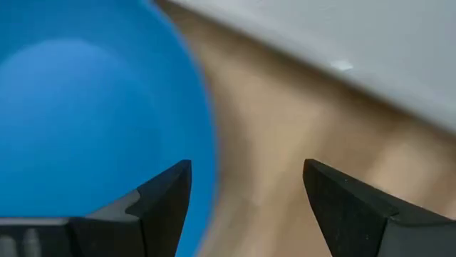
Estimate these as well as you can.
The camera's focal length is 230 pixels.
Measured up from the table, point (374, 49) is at 0.0 inches.
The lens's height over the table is 6.0 inches.
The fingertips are 1.7 inches off the table.
